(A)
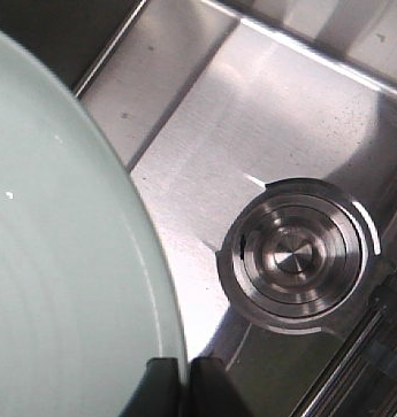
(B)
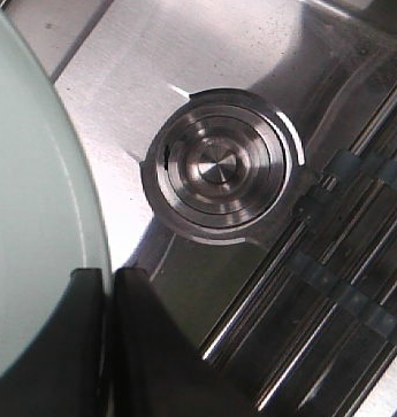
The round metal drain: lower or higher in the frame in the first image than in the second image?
lower
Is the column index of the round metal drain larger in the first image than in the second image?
yes
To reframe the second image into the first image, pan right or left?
left
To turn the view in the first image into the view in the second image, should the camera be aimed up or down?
down
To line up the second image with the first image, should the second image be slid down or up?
down
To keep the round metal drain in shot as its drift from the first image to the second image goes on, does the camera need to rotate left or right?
left
